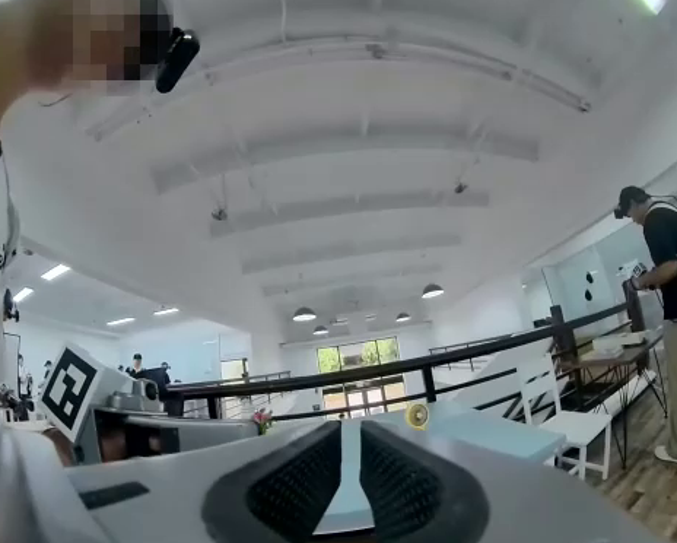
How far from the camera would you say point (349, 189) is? 3.73 meters.
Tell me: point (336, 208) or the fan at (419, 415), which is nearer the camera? The fan at (419, 415).
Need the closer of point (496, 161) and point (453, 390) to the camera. Point (453, 390).
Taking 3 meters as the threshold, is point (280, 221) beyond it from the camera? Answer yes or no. Yes.
